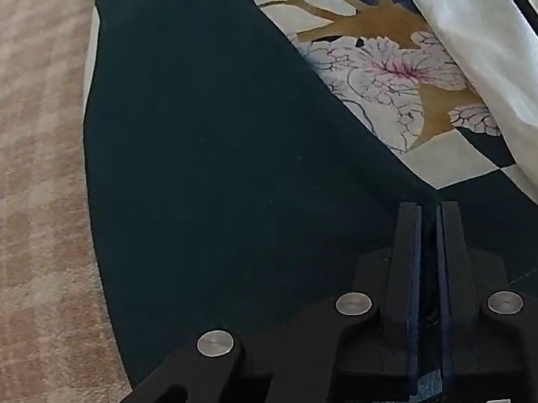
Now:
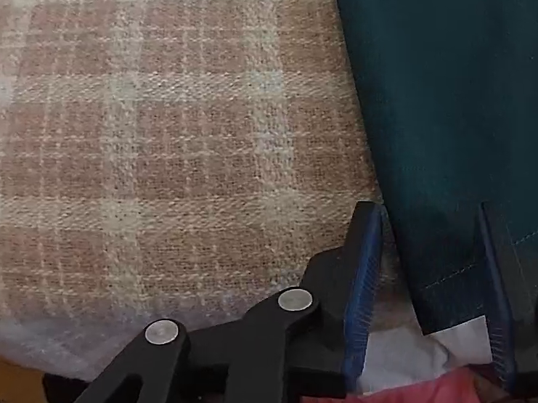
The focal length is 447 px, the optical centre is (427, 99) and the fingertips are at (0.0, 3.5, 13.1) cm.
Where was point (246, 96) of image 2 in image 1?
[32, 303]
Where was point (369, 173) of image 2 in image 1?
[122, 366]
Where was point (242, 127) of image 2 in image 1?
[31, 333]
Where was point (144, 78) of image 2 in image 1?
out of view
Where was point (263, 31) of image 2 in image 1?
[42, 236]
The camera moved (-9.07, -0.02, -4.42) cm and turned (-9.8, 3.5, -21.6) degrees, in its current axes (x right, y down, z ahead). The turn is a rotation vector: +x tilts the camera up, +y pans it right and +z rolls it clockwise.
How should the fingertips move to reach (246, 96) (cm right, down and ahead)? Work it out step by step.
In image 1: (32, 303)
Lens distortion: too large to triangulate
Estimated depth ≈ 13.2 cm
Right of the camera ≈ -5.7 cm
Down from the camera ≈ -0.1 cm
From the fingertips = (right, down, depth) − fingertips = (-5.7, -0.1, 13.2) − (0.0, 3.5, 13.1) = (-5.7, -3.6, 0.1) cm
If I closed now, would that point be between the fingertips? no
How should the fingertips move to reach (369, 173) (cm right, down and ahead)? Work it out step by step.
In image 1: (122, 366)
Lens distortion: too large to triangulate
Estimated depth ≈ 13.6 cm
Right of the camera = (x − centre x) × depth ÷ focal length = (369 − 427) × 13.6 ÷ 447 = -1.8 cm
Down from the camera = (y − centre y) × depth ÷ focal length = (173 − 99) × 13.6 ÷ 447 = 2.3 cm
From the fingertips = (right, down, depth) − fingertips = (-1.8, 2.3, 13.6) − (0.0, 3.5, 13.1) = (-1.8, -1.2, 0.5) cm
If I closed now, would that point be between the fingertips? maybe
